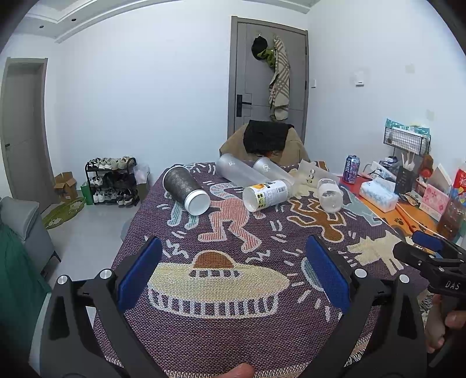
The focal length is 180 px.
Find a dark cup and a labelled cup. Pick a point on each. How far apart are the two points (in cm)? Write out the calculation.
Dark cup: pixel (186, 188), depth ≈ 40.8 cm
Labelled cup: pixel (266, 194), depth ≈ 42.1 cm
Difference across the image ≈ 18.9 cm
Depth difference = 42.1 − 40.8 = 1.3 cm
Straight-line distance = √(difference across the image² + depth difference²) = √(18.9² + 1.3²) = 18.9 cm
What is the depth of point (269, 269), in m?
0.274
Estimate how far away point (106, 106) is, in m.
1.466
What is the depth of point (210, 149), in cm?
187.2
